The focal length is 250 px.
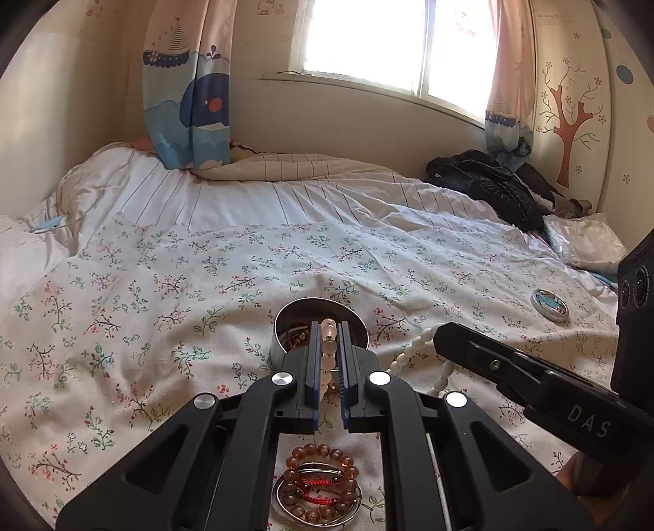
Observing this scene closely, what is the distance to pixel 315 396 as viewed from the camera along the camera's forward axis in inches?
2.91

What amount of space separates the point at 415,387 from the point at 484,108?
5.236 ft

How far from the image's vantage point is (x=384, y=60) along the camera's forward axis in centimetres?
95.1

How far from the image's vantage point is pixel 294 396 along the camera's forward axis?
0.075 metres

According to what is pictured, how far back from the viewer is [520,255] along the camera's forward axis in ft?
1.766

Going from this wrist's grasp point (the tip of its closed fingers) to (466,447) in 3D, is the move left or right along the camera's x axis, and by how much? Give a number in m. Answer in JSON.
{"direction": "right", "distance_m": 0.037}

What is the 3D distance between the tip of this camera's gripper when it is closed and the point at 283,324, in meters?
0.141

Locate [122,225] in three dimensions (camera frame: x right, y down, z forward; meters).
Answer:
(-0.454, -0.091, 0.424)

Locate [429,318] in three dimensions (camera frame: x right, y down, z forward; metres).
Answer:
(0.141, 0.070, 0.314)

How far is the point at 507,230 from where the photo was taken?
0.667 m

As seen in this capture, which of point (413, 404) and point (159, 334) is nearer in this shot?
point (413, 404)

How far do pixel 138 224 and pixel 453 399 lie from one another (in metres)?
0.639

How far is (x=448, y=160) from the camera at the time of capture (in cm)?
100.8

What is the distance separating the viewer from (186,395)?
0.609 ft

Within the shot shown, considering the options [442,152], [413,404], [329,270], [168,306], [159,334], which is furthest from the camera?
[442,152]

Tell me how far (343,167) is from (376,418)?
0.909 meters

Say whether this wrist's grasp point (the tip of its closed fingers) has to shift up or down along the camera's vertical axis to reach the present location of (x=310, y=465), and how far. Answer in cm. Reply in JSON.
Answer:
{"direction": "down", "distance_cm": 12.9}

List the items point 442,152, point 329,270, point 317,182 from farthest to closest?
point 442,152 > point 317,182 > point 329,270

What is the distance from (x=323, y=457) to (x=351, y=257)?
34.2cm

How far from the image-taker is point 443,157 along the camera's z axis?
1.115m

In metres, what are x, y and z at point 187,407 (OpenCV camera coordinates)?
(-0.043, 0.044, 0.061)

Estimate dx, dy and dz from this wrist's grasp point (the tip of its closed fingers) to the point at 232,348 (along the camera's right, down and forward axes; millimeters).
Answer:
(-98, 52, 115)

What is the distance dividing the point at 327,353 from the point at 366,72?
4.447ft

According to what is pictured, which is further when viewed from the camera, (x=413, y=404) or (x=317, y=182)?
(x=317, y=182)

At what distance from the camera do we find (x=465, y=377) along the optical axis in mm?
238

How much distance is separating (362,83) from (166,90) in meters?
0.803

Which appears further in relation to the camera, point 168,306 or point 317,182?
point 317,182
